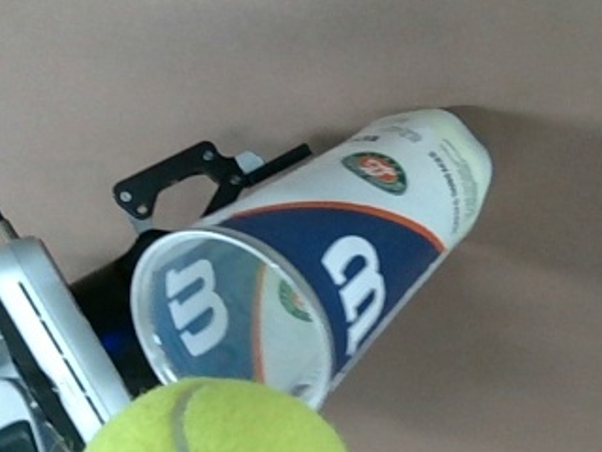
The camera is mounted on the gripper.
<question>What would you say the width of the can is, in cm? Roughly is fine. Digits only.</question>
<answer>7</answer>
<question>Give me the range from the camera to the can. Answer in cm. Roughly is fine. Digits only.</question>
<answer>32</answer>
